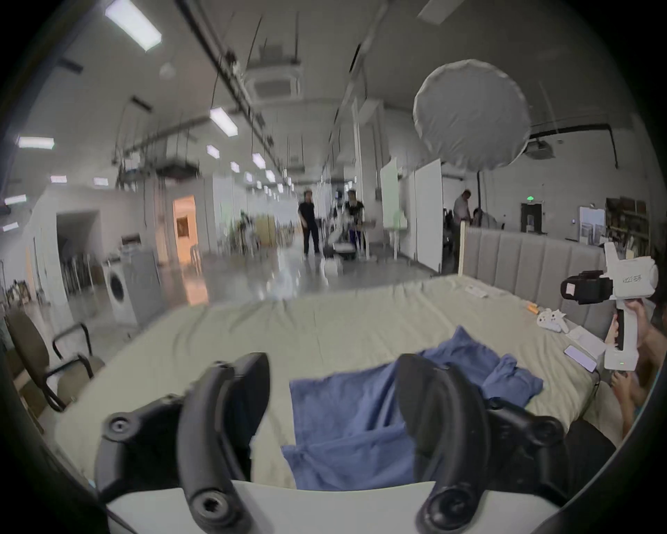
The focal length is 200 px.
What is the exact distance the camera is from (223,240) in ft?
20.516

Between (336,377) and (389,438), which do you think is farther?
(336,377)

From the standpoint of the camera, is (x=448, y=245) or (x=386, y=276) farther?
(x=448, y=245)

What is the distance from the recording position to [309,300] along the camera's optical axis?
41.70 inches

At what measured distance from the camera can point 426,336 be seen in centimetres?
64.2

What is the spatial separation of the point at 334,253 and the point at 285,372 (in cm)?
368.0

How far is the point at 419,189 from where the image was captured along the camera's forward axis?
10.478 feet

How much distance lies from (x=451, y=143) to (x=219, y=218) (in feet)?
23.526

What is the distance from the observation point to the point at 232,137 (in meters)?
5.609

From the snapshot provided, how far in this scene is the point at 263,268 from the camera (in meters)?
4.188

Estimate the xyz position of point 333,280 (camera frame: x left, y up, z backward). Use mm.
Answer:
(2, -197, -3015)

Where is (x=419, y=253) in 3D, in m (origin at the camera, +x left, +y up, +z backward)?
(-1.624, 0.271, -3.539)

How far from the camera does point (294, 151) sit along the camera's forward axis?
23.527 feet

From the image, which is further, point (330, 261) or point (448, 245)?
point (448, 245)

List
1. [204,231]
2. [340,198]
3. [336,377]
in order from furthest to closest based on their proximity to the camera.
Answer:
1. [204,231]
2. [340,198]
3. [336,377]

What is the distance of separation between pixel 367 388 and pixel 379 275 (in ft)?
8.989

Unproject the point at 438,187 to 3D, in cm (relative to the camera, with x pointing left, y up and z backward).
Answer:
(-157.3, 120.7, -253.8)

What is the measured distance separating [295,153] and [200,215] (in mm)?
4480

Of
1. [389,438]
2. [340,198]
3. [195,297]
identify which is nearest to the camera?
[389,438]

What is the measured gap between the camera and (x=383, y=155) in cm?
553.7

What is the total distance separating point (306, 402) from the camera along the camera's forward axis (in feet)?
1.323

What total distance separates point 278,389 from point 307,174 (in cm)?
821.1

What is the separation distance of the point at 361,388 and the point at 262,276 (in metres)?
3.429
